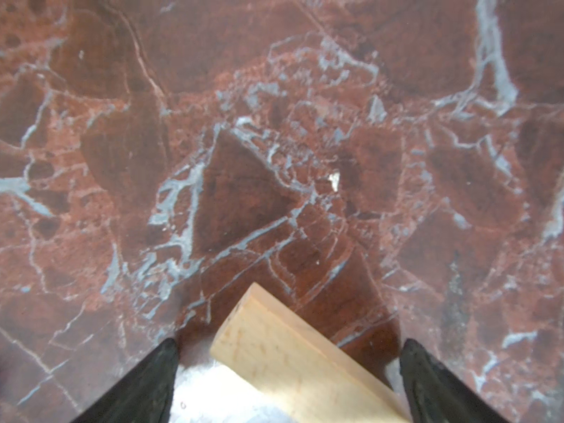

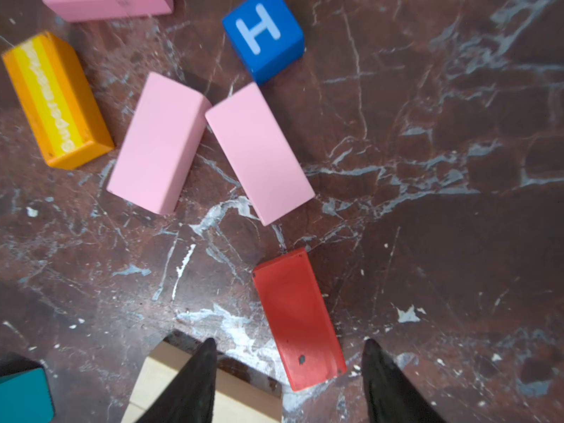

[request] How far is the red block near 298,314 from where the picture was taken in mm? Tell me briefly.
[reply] Depth: 118 millimetres.
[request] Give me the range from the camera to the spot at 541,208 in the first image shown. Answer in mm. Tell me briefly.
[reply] 93 millimetres, roughly.
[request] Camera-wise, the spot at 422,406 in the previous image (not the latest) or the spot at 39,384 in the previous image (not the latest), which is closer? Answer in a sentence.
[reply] Pretty sure it's the spot at 422,406 in the previous image (not the latest).
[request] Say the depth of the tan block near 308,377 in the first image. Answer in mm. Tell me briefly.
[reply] About 85 millimetres from the camera.
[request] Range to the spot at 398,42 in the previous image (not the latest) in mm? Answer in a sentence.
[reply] It's roughly 89 millimetres from the lens.
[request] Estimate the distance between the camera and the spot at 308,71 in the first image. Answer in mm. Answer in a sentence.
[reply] The camera is 90 millimetres from the spot at 308,71 in the first image.
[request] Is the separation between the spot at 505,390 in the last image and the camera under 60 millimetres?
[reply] No.
